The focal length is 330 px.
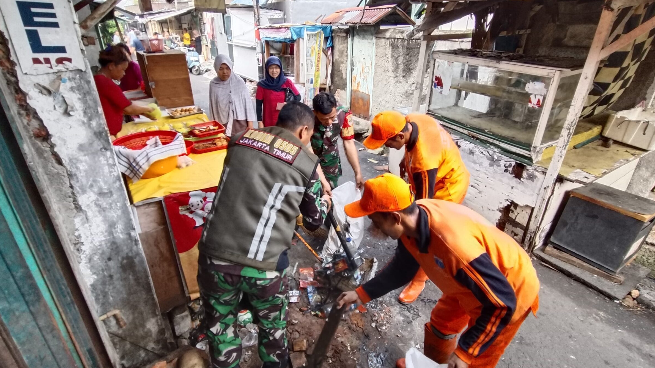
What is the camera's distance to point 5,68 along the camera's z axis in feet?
4.78

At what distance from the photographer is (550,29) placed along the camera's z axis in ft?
14.1

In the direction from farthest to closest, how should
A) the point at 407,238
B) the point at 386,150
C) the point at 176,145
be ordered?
the point at 386,150, the point at 176,145, the point at 407,238

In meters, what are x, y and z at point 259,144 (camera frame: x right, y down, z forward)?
(-0.38, -0.22, 1.82)

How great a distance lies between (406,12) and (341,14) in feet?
5.72

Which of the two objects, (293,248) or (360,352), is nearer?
(360,352)

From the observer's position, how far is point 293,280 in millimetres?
3381

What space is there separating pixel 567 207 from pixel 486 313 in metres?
2.83

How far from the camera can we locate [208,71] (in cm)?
1770

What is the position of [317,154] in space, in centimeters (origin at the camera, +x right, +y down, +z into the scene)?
(-11, -33, 365)

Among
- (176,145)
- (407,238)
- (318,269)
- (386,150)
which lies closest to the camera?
(407,238)

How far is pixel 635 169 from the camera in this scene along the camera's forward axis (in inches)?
185

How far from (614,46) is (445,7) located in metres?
1.70

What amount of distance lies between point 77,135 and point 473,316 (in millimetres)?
2308

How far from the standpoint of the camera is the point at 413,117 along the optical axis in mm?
2972

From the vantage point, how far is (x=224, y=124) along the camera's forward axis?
4577 mm

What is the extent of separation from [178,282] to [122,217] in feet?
2.90

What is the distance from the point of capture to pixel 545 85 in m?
3.24

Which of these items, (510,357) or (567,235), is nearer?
(510,357)

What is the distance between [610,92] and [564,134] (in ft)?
5.11

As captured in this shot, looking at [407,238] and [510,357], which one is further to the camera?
[510,357]

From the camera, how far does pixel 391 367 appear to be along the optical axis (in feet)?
8.61

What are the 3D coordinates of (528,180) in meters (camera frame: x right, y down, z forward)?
(2.19, -0.03, 3.67)
